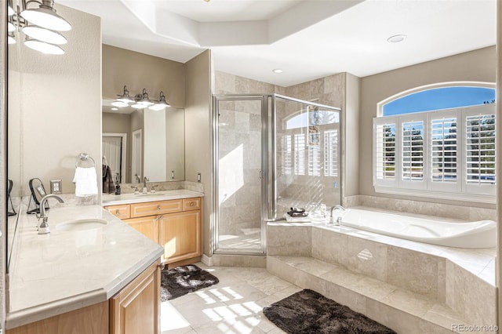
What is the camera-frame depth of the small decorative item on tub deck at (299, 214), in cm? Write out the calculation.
Edges: (283, 216), (310, 216)
Physical size parallel to the image plane ≈ 34.5 cm
Size in pixels = 310 − 283 = 27 px
Focal length ≈ 270 px
Distance = focal length × physical size ÷ size in pixels = 270 × 34.5 ÷ 27 = 345.0 cm
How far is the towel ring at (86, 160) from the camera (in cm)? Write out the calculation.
Edges: (75, 162), (95, 162)
Physical size parallel to the image plane ≈ 18.8 cm
Size in pixels = 95 − 75 = 20 px
Distance = focal length × physical size ÷ size in pixels = 270 × 18.8 ÷ 20 = 253.8 cm
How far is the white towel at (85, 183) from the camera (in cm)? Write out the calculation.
Edges: (84, 167), (84, 196)
Physical size parallel to the image plane ≈ 27.2 cm
Size in pixels = 196 − 167 = 29 px
Distance = focal length × physical size ÷ size in pixels = 270 × 27.2 ÷ 29 = 253.2 cm
